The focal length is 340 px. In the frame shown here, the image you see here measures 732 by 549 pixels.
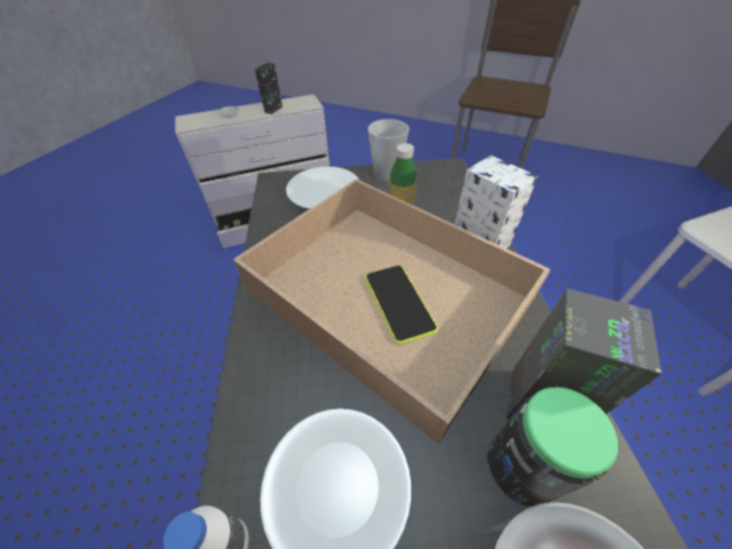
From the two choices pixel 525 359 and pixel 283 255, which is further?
pixel 283 255

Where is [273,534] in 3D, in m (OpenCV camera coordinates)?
(-0.097, 0.275, 0.364)

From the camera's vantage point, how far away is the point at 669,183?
207.4cm

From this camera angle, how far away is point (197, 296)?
5.070ft

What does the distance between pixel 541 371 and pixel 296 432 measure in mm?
297

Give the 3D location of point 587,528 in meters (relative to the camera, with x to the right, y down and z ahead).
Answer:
(0.229, 0.263, 0.355)

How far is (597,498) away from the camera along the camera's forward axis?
39.4cm

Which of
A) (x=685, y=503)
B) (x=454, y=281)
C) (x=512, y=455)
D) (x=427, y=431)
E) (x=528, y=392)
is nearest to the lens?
(x=512, y=455)

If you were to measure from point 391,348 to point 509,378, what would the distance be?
0.173 meters

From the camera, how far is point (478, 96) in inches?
72.71

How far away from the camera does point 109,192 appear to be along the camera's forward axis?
2101 millimetres

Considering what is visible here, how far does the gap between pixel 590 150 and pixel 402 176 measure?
2.359 m

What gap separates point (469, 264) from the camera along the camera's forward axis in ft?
2.060

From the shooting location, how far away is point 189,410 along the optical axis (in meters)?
1.206

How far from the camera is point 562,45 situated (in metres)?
1.780

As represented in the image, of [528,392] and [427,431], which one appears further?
[427,431]

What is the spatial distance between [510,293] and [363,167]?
0.488 metres
